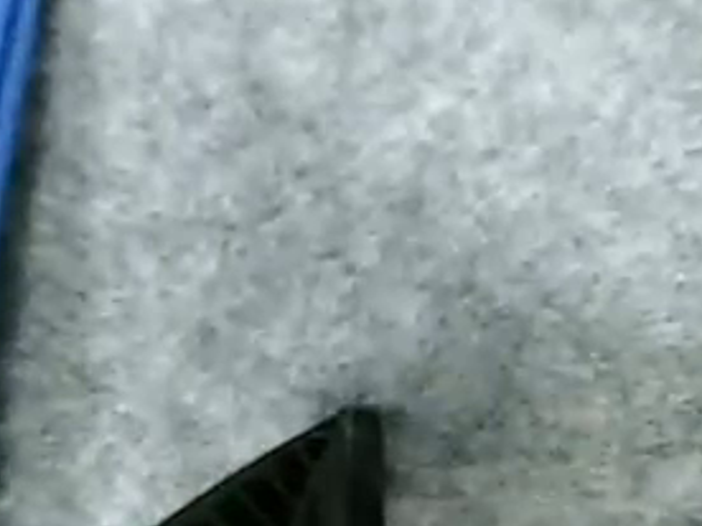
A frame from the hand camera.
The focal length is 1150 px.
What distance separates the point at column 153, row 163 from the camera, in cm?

Roughly 12.0 cm.

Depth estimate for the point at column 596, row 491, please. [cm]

Roughly 13.1 cm.

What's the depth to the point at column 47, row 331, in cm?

Roughly 12.9 cm.

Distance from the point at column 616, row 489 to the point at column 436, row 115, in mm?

Roughly 49 mm.

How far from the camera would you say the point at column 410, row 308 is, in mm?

Roughly 124 mm.

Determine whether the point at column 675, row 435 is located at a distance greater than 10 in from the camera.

No.

